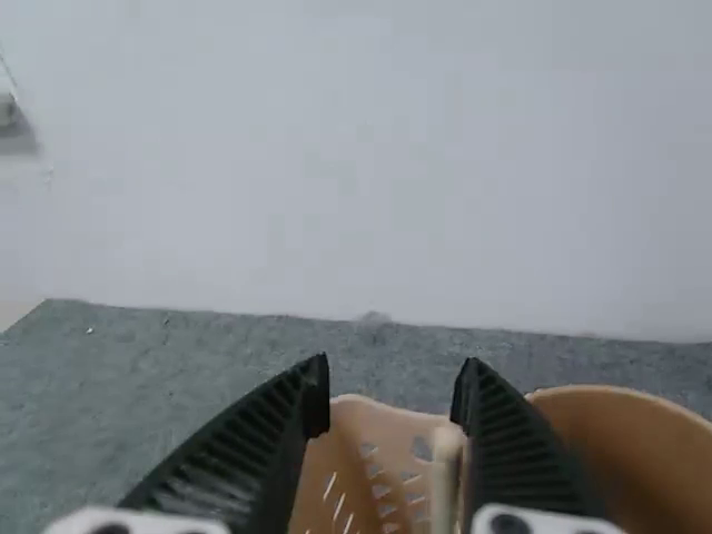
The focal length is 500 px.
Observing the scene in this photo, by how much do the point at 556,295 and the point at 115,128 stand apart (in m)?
0.425

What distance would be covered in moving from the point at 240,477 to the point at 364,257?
39.6 cm

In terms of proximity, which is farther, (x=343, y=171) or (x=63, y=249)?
(x=63, y=249)

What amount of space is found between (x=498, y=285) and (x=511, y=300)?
0.81 inches

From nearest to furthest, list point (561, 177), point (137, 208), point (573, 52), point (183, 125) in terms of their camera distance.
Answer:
point (573, 52) → point (561, 177) → point (183, 125) → point (137, 208)

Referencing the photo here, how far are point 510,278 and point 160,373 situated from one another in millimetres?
345

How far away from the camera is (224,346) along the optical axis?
510mm

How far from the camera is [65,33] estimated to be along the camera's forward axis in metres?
0.418

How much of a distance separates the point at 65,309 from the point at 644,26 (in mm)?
650

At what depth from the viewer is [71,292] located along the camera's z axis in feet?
2.042

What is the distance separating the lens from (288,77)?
15.32 inches

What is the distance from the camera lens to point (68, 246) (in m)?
0.574

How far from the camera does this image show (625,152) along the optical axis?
35.7 centimetres

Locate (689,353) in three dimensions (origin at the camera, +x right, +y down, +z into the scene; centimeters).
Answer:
(25.6, 6.8, 40.1)

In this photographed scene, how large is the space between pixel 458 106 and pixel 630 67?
11.2cm

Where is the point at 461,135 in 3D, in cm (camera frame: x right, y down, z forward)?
(7.1, -10.0, 38.1)

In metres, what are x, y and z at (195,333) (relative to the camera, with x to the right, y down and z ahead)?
(-0.184, 0.070, 0.536)

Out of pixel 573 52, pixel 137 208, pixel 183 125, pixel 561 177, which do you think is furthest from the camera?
pixel 137 208

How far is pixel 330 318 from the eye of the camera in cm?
53.2

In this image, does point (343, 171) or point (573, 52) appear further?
point (343, 171)

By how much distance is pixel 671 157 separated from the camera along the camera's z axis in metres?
0.350

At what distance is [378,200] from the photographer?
43.5cm

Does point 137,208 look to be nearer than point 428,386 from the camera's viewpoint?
No
